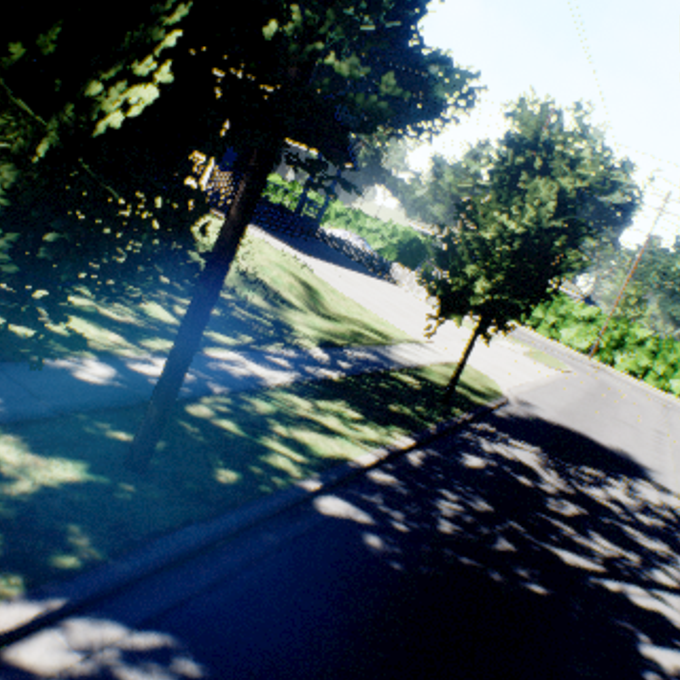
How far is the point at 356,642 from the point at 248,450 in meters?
2.85

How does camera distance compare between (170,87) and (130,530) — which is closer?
(170,87)

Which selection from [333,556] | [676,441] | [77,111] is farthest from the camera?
[676,441]

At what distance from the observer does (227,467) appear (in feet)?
24.3

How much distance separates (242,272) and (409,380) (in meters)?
5.43

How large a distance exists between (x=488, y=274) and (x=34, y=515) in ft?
33.8

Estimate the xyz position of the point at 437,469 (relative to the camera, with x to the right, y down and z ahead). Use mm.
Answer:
(1484, 1942, 10832)

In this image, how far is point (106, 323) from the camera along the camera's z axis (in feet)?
34.1

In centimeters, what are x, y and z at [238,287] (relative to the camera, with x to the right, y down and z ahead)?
(-262, -141, 1715)

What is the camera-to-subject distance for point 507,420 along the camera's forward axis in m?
16.6

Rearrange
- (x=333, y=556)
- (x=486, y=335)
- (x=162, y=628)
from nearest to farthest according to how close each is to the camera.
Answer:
1. (x=162, y=628)
2. (x=333, y=556)
3. (x=486, y=335)

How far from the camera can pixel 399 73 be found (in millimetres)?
76081

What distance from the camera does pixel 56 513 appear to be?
210 inches

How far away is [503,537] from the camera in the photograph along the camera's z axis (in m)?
9.34

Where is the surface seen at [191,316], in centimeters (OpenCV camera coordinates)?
(-136, -23, 613)

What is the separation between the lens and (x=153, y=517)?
19.3 feet

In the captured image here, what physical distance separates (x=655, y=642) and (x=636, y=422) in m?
19.1

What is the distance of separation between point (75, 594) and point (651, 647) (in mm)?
6505

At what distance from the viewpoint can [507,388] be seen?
2075 centimetres

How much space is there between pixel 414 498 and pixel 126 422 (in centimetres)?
397

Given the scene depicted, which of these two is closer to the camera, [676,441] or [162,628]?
[162,628]

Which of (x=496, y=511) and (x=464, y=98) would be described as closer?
(x=496, y=511)

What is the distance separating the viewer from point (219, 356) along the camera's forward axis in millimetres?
11022
